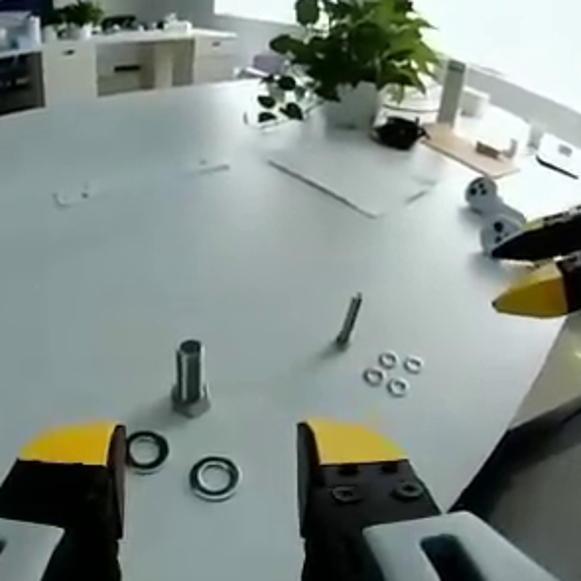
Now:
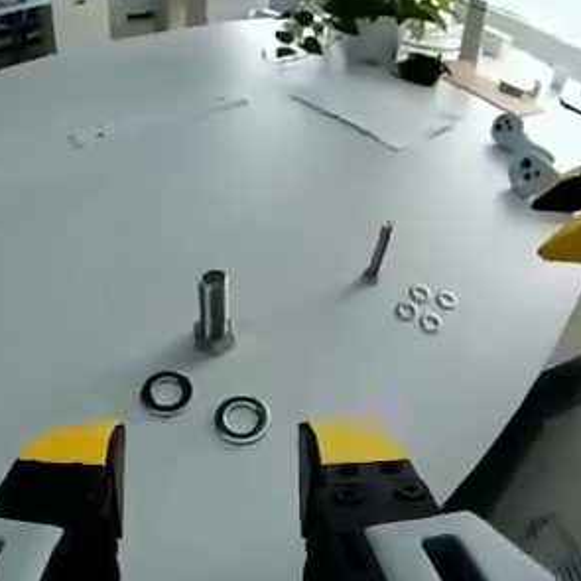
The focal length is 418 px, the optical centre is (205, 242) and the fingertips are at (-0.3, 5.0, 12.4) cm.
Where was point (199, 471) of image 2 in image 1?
[178, 522]
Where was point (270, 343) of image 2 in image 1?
[244, 406]
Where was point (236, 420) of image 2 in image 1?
[210, 478]
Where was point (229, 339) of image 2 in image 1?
[204, 403]
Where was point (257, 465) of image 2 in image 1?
[232, 518]
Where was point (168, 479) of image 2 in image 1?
[146, 530]
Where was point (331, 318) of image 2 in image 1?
[302, 383]
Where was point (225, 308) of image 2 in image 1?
[201, 375]
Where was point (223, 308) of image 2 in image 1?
[199, 375]
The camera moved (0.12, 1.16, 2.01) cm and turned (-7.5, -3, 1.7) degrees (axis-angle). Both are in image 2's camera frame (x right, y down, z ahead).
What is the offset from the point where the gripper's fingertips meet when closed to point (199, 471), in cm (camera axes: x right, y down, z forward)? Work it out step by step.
In image 1: (178, 522)
Lens distortion: too large to triangulate
Estimated depth ≈ 23.5 cm
Right of the camera ≈ -0.3 cm
Down from the camera ≈ 14.4 cm
Offset = (right, down, depth) - fingertips = (-0.3, 14.4, 23.5) - (-0.3, 5.0, 12.4) = (0.0, 9.4, 11.1) cm
Between the fingers? no
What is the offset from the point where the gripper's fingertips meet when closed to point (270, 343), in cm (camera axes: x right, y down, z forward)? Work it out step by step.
In image 1: (244, 406)
Lens distortion: small
Without the rotation = (244, 406) rotated by (7.5, 3, -1.7) degrees = (268, 345)
Parallax in x = 268 - 270 = -2 px, too small to triangulate
Estimated depth ≈ 31.1 cm
Right of the camera ≈ 5.0 cm
Down from the camera ≈ 7.7 cm
Offset = (right, down, depth) - fingertips = (5.0, 7.7, 31.1) - (-0.3, 5.0, 12.4) = (5.3, 2.7, 18.7) cm
Between the fingers? no
